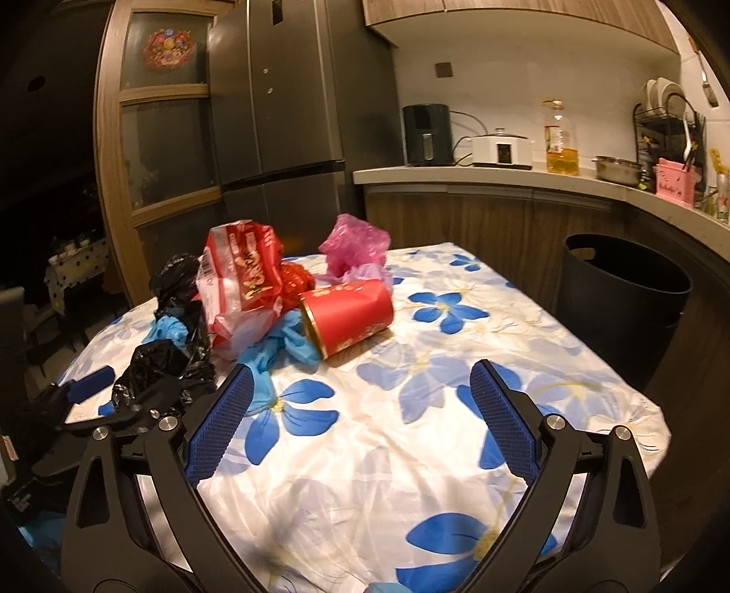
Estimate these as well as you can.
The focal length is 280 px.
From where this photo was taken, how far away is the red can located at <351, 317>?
0.255 metres
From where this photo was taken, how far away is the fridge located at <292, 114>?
0.843 metres
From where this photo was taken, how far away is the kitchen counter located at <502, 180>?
0.743 metres
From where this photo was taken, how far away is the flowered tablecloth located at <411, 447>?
0.172 metres
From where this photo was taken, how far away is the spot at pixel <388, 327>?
0.301 metres
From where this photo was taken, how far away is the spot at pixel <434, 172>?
0.841 metres
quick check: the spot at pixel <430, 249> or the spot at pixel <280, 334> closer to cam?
the spot at pixel <280, 334>
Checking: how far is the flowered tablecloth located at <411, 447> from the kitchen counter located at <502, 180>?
0.835 metres
